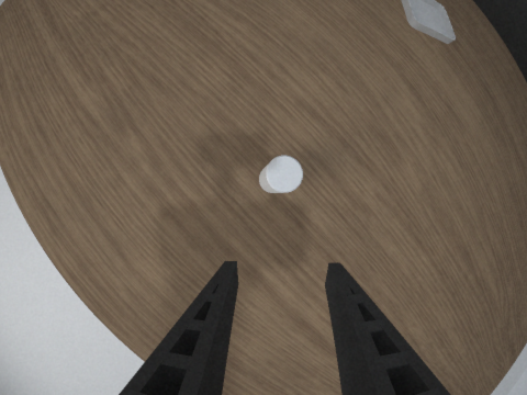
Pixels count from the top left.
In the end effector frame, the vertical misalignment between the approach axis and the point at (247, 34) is 6 inches up.
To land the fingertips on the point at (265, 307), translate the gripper 1 inch left, 6 inches down and 5 inches forward.
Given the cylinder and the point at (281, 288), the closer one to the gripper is the cylinder.
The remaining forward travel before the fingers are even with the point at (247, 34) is 10 inches.
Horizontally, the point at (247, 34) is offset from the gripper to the left.
